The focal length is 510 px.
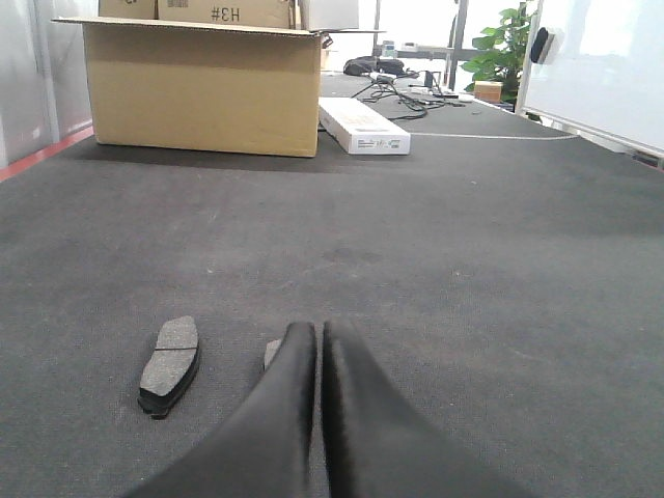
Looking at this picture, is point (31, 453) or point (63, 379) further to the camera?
point (63, 379)

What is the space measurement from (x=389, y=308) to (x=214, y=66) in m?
0.687

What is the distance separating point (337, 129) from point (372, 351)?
2.858 feet

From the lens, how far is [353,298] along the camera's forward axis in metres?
0.519

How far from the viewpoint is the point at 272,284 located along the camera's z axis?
536mm

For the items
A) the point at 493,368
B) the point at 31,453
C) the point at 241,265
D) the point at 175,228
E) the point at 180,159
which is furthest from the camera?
the point at 180,159

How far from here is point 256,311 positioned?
48.5 centimetres

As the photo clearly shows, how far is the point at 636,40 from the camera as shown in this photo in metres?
1.286

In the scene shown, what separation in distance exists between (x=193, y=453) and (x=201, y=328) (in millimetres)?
395

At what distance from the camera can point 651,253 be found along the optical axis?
675 millimetres

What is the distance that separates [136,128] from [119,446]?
2.727 feet

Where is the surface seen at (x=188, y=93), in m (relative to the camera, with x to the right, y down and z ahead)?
(-0.260, -0.259, 1.021)

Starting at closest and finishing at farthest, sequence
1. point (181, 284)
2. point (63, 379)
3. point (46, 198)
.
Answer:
point (63, 379)
point (181, 284)
point (46, 198)

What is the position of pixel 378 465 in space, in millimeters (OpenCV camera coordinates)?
(8, 32, 69)

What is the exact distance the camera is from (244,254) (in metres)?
0.603

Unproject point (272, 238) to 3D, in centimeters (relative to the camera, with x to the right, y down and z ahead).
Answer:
(-6.0, 1.7, 65.3)

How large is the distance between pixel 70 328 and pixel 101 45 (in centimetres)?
72.0

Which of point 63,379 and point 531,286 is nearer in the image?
point 63,379

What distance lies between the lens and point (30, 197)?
0.747 meters

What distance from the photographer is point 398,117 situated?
5.287 feet

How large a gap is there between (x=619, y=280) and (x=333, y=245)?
13.06 inches

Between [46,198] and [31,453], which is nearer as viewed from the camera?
[31,453]

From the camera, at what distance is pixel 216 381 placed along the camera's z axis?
39.0cm
